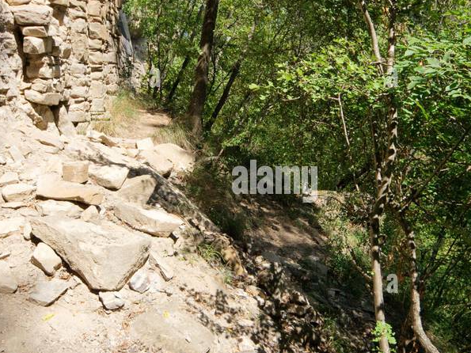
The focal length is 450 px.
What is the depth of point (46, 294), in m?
3.480
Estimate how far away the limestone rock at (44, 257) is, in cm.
360.7
